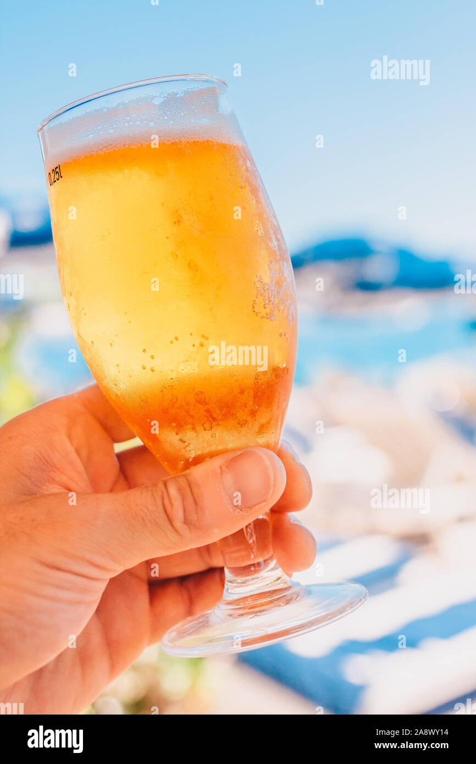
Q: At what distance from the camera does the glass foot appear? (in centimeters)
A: roughly 33.4 centimetres
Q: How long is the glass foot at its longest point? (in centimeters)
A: roughly 6.6 centimetres
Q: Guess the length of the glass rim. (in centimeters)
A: roughly 5.8 centimetres
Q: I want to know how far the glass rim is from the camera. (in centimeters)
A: roughly 32.7 centimetres
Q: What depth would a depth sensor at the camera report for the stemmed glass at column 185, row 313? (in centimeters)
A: roughly 31.7 centimetres
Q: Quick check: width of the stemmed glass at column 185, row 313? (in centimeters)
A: roughly 6.5 centimetres
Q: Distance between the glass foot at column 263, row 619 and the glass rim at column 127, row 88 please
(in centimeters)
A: roughly 16.6 centimetres
